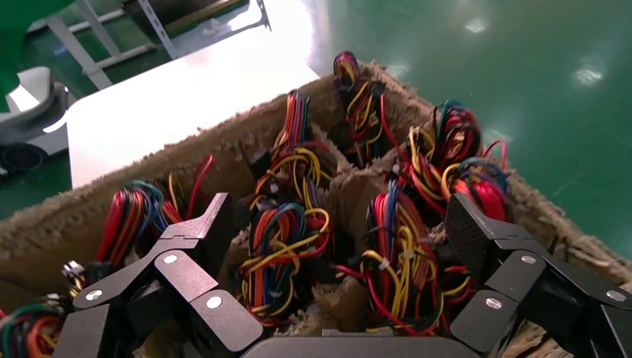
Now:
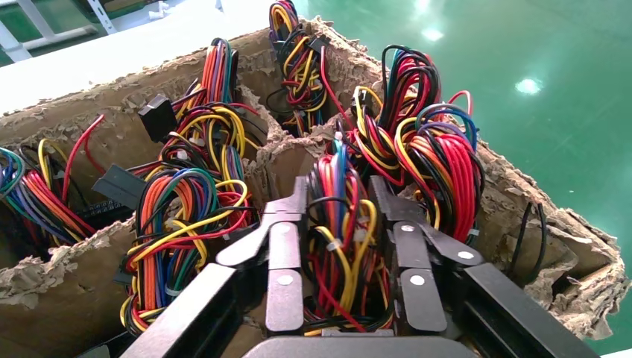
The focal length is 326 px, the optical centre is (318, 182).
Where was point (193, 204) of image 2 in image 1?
[289, 230]
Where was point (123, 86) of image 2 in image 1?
[222, 131]
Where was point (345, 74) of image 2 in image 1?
[399, 113]
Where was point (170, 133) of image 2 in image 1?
[266, 172]
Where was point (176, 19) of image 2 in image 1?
[231, 40]
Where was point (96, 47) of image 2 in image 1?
[167, 73]
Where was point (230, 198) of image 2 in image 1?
[316, 224]
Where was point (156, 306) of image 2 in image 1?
[263, 304]
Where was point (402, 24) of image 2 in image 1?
[440, 21]
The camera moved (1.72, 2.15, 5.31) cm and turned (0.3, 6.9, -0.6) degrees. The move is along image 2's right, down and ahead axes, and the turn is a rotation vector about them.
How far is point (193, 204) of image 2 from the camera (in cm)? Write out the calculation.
Same point in image 1: (289, 230)
Lens distortion: small
Corrected for the turn = (289, 230) rotated by (-0.3, -6.9, 0.6) degrees = (248, 232)
Parallax in x = 248 − 193 = 55 px
Pixels from centre = 248 − 318 = -70 px
Depth = (focal length × move right − pixels from centre × move ahead) / parallax = (326 × 1.72 − (-70) × 5.31) / 55 = (560.72 − (-371.7)) / 55 = 932.42 / 55 = 17.0 cm
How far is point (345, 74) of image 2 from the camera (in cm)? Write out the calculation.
Same point in image 1: (399, 113)
Lens distortion: small
Corrected for the turn = (399, 113) rotated by (-0.3, -6.9, 0.6) degrees = (359, 117)
Parallax in y = 117 − 74 = 43 px
Pixels from centre = 117 − 182 = -65 px
Depth = (focal length × move down − pixels from centre × move ahead) / parallax = (326 × 2.15 − (-65) × 5.31) / 43 = (700.9 − (-345.15)) / 43 = 1046.05 / 43 = 24.3 cm
